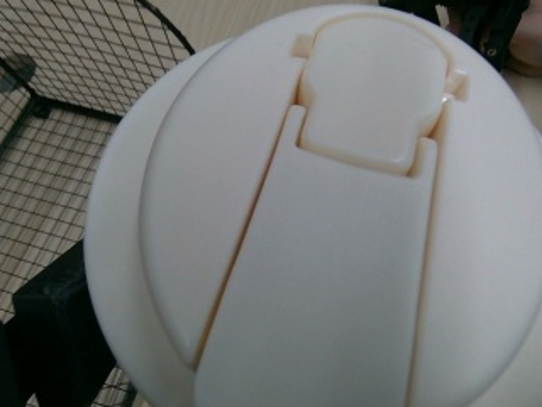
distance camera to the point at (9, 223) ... 32.2 centimetres
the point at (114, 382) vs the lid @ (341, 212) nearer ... The lid @ (341, 212)
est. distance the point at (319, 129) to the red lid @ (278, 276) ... No red lid in this image
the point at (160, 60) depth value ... 37.5 centimetres
